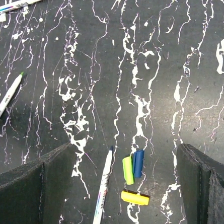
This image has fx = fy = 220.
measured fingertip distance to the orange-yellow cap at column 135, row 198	20 cm.
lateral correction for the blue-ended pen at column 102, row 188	Left.
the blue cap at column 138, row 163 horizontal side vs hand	Right.
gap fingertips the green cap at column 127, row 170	19 cm.
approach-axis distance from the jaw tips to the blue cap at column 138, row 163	8 cm.
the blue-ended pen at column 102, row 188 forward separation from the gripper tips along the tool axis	6 cm.
